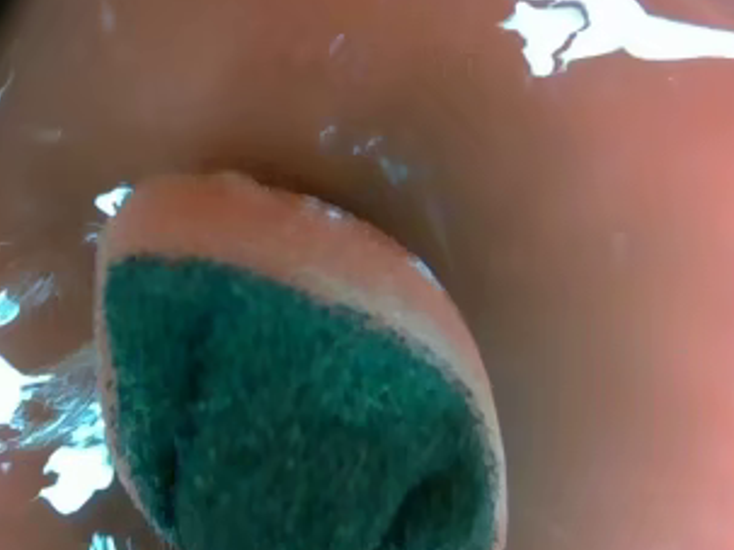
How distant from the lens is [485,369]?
108mm

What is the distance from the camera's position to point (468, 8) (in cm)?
9.2

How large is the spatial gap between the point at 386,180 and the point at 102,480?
0.059 metres

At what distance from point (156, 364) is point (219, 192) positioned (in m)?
0.022

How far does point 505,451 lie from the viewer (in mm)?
113

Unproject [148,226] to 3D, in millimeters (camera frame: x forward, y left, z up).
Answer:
(87, 25, 6)

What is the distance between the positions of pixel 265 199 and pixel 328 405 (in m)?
0.026

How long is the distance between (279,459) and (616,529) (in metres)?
0.064

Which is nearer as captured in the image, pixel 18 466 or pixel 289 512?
pixel 289 512

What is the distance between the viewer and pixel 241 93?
0.305ft

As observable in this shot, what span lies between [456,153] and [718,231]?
0.034 meters

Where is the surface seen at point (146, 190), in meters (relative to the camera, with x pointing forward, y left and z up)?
(0.094, 0.027, 0.010)

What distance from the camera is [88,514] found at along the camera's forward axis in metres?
0.111

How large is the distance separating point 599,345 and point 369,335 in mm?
41

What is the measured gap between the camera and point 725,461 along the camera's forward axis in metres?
0.116

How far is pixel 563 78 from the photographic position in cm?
9.6

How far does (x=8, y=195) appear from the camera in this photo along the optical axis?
94 millimetres

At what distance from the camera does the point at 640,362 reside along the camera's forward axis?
11.0cm

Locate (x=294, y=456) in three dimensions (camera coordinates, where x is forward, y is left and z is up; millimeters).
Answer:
(77, 7, -18)

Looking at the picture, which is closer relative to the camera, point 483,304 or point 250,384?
point 250,384

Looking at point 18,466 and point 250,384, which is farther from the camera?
point 18,466
